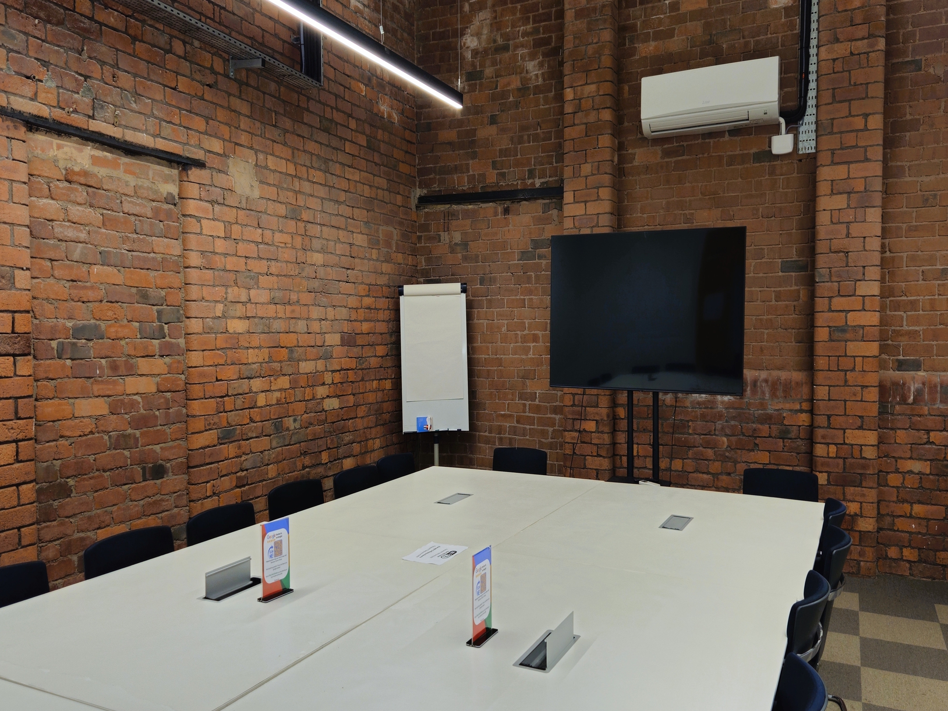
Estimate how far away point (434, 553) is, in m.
2.814
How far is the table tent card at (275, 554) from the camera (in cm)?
236.7
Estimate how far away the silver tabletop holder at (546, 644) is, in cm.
188.4
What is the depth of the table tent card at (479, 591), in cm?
199.6
